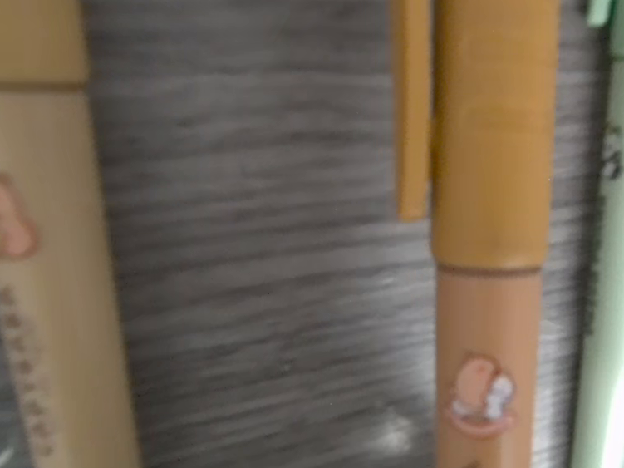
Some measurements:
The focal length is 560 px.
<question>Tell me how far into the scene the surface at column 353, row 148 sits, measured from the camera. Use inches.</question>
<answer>It's about 3.2 inches away.</answer>
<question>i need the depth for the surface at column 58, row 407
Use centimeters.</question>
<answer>About 7.5 centimeters.</answer>
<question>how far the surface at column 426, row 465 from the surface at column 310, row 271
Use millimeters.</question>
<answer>My estimate is 40 millimeters.</answer>
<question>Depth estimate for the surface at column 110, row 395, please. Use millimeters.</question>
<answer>The depth is 79 millimeters.</answer>
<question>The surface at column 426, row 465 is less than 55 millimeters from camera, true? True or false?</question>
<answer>false</answer>
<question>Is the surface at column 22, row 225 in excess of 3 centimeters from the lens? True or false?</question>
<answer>true</answer>
